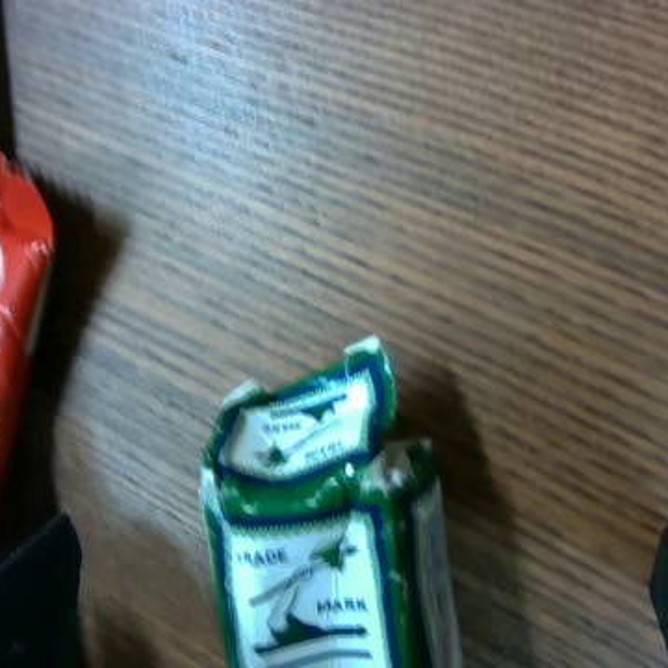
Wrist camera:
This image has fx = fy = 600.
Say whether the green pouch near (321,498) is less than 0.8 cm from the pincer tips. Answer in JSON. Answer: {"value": false}
